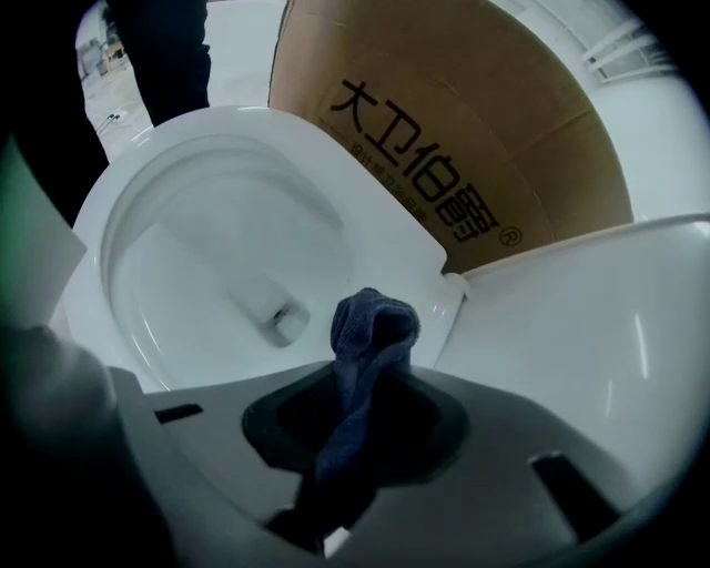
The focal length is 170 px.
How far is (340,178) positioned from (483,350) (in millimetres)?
224

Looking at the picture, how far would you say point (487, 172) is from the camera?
0.17 metres

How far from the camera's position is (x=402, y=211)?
189 millimetres

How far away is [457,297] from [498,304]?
0.04 metres

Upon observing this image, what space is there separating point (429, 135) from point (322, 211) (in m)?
0.20

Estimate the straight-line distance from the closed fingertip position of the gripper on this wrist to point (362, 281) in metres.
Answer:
0.08

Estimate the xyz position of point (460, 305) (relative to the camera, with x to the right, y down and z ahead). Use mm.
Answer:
(113, 28, 168)

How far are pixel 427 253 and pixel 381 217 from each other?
67 mm

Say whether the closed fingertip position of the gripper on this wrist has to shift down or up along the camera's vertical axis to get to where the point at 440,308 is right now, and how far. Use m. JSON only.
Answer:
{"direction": "up", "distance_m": 0.025}

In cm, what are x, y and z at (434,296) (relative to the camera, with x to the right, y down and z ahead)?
(7.8, 1.6, 16.4)

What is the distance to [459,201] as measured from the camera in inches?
9.05

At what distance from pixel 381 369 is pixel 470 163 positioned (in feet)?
0.91

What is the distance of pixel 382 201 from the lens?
18.4 centimetres

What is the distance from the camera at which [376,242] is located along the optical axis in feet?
0.57

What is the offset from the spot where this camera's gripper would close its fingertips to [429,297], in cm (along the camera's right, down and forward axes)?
(7.9, -3.6, 5.6)

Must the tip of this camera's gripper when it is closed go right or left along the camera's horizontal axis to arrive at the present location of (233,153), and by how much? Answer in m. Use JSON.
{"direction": "left", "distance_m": 0.147}

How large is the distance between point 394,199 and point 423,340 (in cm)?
16.1

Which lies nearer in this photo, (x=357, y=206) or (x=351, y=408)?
(x=351, y=408)

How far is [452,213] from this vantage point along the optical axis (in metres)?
0.25

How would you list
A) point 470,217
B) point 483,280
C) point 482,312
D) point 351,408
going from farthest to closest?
point 470,217 → point 483,280 → point 482,312 → point 351,408

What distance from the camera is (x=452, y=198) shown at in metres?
0.23

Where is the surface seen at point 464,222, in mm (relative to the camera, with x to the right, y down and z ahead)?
(177, -98, 247)

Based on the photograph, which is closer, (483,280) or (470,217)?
(483,280)

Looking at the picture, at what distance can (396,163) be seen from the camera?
0.822 ft

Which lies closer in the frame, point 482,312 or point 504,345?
point 504,345

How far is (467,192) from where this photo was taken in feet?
0.70

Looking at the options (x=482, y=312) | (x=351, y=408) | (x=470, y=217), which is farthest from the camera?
(x=470, y=217)
